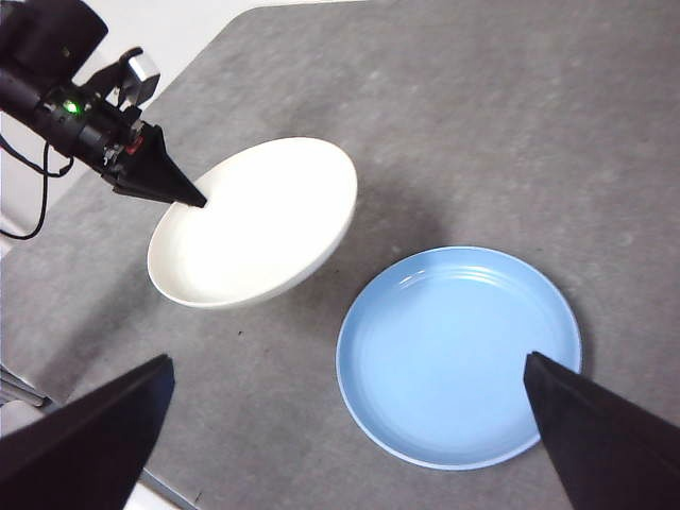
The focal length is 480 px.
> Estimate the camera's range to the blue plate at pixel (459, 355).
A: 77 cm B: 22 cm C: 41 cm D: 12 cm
C
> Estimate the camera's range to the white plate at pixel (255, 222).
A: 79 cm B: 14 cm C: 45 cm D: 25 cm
C
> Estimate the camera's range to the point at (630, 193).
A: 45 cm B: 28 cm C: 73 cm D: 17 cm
A
